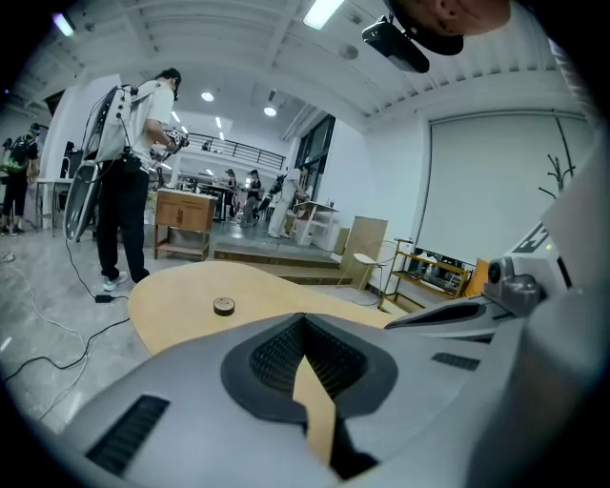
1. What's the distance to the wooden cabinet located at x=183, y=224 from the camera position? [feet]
4.0 feet
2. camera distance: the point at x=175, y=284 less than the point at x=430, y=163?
Yes
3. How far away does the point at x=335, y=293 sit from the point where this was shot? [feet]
5.3 feet
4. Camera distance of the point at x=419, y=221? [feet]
5.0 feet
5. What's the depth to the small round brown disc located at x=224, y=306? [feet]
1.0 feet
